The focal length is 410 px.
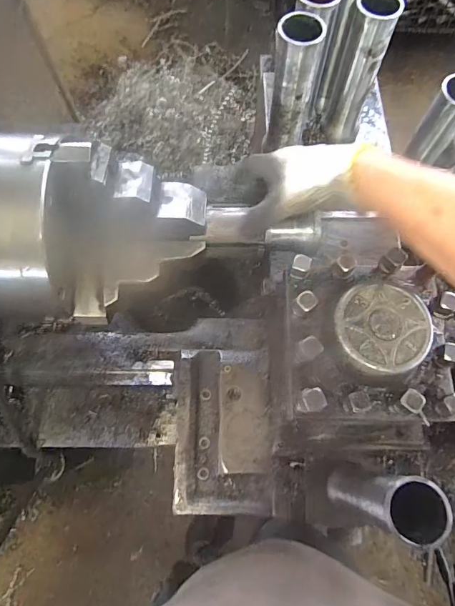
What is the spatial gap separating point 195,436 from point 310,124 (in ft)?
1.52

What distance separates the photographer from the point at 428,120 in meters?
0.51

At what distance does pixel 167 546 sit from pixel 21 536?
42.6cm

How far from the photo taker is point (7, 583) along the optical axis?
1.21m

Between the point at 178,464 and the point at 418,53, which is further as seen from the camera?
the point at 418,53

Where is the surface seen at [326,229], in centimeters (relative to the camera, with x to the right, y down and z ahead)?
(14.2, -10.5, 58.4)

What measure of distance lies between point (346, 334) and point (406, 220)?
105mm

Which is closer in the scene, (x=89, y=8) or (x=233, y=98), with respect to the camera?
(x=233, y=98)

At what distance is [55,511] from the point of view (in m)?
1.28

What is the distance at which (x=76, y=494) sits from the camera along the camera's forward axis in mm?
1301

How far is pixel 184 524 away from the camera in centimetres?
127.9

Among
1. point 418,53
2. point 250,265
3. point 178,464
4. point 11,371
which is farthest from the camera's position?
point 418,53

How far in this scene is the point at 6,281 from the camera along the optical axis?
1.303 ft

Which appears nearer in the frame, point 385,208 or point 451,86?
point 385,208

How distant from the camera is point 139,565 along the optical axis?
124.9 cm

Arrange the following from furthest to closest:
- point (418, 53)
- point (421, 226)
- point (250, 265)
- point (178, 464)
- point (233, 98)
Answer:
1. point (418, 53)
2. point (233, 98)
3. point (250, 265)
4. point (178, 464)
5. point (421, 226)

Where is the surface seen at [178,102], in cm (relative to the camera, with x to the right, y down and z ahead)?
(-13.1, -54.3, 110.4)

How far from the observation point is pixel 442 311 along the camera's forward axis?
37.5 cm

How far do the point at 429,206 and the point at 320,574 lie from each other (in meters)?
0.33

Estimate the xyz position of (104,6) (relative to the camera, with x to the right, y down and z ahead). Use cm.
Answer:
(-58.4, -141.0, 193.3)

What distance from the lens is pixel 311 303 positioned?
0.36m

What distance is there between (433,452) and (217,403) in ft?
0.92

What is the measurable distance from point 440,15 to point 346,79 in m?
1.61
